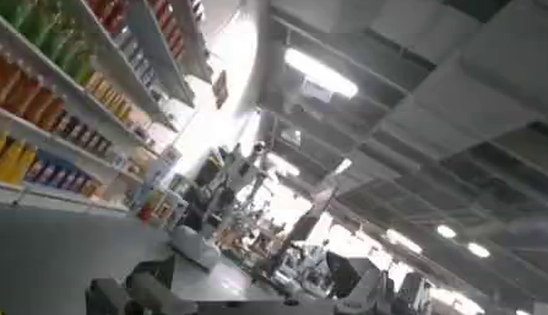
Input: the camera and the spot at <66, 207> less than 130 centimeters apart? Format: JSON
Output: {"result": false}
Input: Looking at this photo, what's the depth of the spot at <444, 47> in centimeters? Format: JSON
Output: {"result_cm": 485}
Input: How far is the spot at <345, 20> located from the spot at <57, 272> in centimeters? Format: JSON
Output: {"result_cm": 479}
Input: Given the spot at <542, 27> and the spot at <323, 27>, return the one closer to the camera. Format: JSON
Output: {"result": "spot at <542, 27>"}
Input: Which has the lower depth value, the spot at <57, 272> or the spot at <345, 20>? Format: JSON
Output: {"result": "spot at <57, 272>"}
